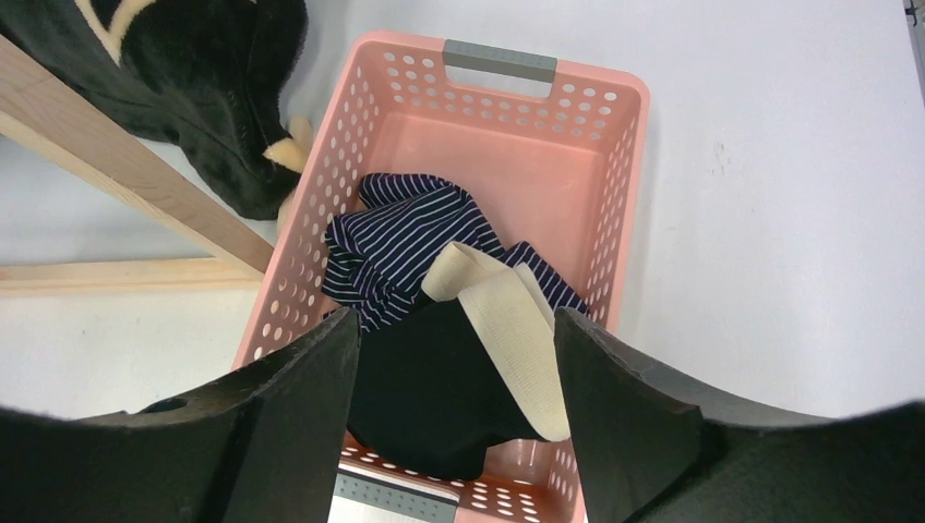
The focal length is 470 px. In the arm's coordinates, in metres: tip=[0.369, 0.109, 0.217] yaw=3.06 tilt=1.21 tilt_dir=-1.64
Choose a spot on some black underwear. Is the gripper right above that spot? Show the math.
Black underwear: at (436, 392)
Going straight down, the gripper lands at: (465, 358)
Error right in the image ≈ -0.016 m
Error up in the image ≈ -0.017 m
Image right, in the arm's axes = (cos(yaw), sin(yaw)) = (cos(3.06), sin(3.06)) = (-0.997, 0.082)
Image up, in the arm's axes = (-sin(yaw), cos(yaw)) = (-0.082, -0.997)
Move = error right × image right + error up × image up = -0.016 × (-0.997, 0.082) + (-0.017) × (-0.082, -0.997) = (0.017, 0.016) m
New position = tip + move = (0.369, 0.109) + (0.017, 0.016) = (0.386, 0.125) m
Length of the move = √(0.017² + 0.016²) = 0.023 m
Lined up (within 0.02 m)? 0.023 ≥ 0.02, so no
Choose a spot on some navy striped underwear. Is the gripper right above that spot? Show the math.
Navy striped underwear: at (398, 245)
Going straight down, the gripper lands at: (465, 358)
Error right in the image ≈ -0.043 m
Error up in the image ≈ 0.077 m
Image right, in the arm's axes = (cos(yaw), sin(yaw)) = (cos(3.06), sin(3.06)) = (-0.997, 0.082)
Image up, in the arm's axes = (-sin(yaw), cos(yaw)) = (-0.082, -0.997)
Move = error right × image right + error up × image up = -0.043 × (-0.997, 0.082) + 0.077 × (-0.082, -0.997) = (0.037, -0.080) m
New position = tip + move = (0.369, 0.109) + (0.037, -0.080) = (0.406, 0.029) m
Length of the move = √(0.037² + (-0.080)²) = 0.088 m
Lined up (within 0.02 m)? 0.088 ≥ 0.02, so no
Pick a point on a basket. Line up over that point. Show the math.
Basket: at (622, 174)
Going straight down, the gripper lands at: (465, 358)
Error right in the image ≈ 0.106 m
Error up in the image ≈ 0.125 m
Image right, in the arm's axes = (cos(yaw), sin(yaw)) = (cos(3.06), sin(3.06)) = (-0.997, 0.082)
Image up, in the arm's axes = (-sin(yaw), cos(yaw)) = (-0.082, -0.997)
Move = error right × image right + error up × image up = 0.106 × (-0.997, 0.082) + 0.125 × (-0.082, -0.997) = (-0.116, -0.116) m
New position = tip + move = (0.369, 0.109) + (-0.116, -0.116) = (0.253, -0.007) m
Length of the move = √((-0.116)² + (-0.116)²) = 0.164 m
Already lined up (within 0.02 m)? 0.164 ≥ 0.02, so no
